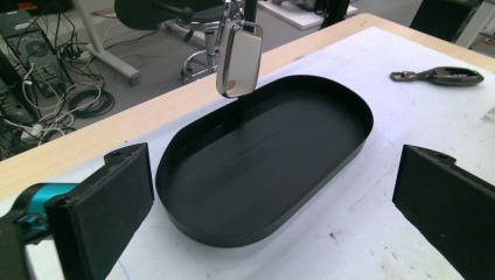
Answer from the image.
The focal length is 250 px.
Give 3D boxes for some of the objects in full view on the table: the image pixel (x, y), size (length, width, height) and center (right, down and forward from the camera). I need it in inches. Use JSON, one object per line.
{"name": "black oval tray", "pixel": [235, 174], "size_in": [11.6, 6.3, 1.0], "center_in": [1.4, 0.1, 12.5]}

